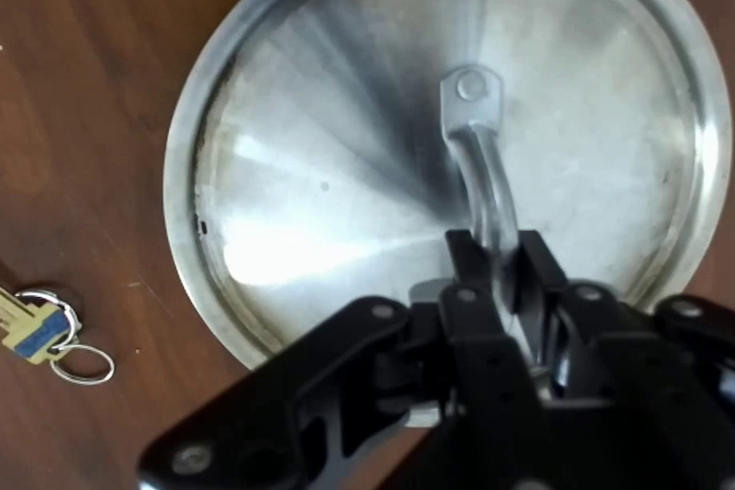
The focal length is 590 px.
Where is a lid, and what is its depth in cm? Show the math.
Location: (315, 195)
Opposite edges: (165, 164), (722, 75)
Size in pixels = √((722 - 165)² + (164 - 75)²) = 564 px
Actual size ≈ 17.2 cm
Depth = focal length · actual size / size in pixels = 590 · 17.2 / 564 = 18.0 cm
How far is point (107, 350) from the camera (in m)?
0.230
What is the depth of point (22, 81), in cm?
18.0
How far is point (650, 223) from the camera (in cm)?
19.7
